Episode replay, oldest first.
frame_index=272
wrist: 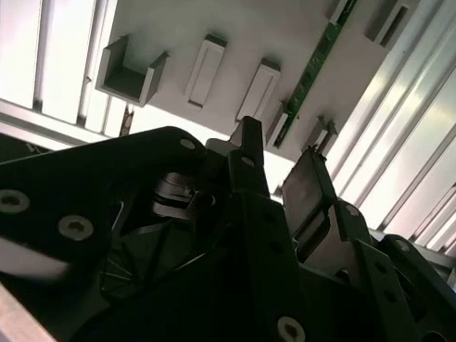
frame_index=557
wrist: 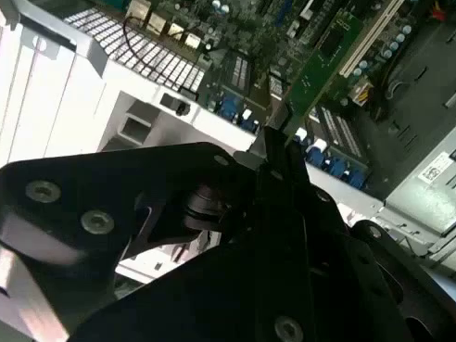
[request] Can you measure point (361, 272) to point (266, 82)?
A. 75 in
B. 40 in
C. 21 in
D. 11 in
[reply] D
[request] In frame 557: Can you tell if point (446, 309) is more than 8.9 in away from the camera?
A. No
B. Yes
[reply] A
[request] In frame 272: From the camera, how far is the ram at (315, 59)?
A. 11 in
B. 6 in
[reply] A
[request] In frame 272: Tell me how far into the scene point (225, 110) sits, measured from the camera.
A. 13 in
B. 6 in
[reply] A
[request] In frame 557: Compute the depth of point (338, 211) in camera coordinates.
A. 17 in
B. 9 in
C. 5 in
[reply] C
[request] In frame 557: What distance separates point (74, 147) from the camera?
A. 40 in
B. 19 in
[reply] B
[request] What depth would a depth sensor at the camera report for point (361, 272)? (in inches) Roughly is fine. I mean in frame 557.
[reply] 3 in
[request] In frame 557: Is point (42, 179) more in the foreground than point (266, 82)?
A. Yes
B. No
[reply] A
